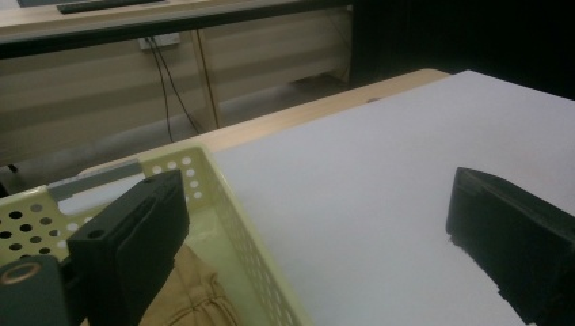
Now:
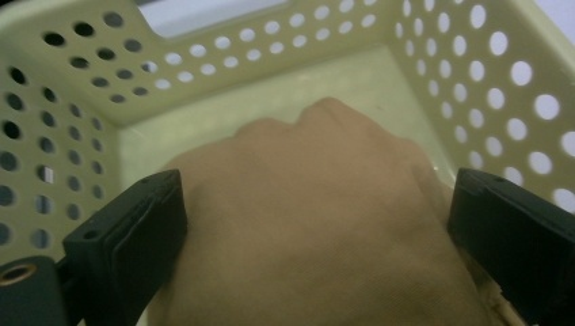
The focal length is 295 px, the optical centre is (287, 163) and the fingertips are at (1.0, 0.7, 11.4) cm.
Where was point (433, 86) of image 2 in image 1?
[236, 235]
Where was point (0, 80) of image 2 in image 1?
out of view
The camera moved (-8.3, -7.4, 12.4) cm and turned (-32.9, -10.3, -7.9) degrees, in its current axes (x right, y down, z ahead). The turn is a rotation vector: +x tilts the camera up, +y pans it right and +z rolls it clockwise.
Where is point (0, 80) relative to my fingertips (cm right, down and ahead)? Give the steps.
In image 1: out of view, so can't triangulate
Depth by eye ≈ 12.6 cm
Right of the camera = (x − centre x) × depth / focal length = (0 − 287) × 12.6 / 295 = -12.3 cm
Down from the camera = (y − centre y) × depth / focal length = (80 − 163) × 12.6 / 295 = -3.5 cm
From the fingertips = (right, down, depth) − fingertips = (-12.3, -3.5, 12.6) − (1.0, 0.7, 11.4) = (-13.3, -4.2, 1.2) cm
Between the fingers? no
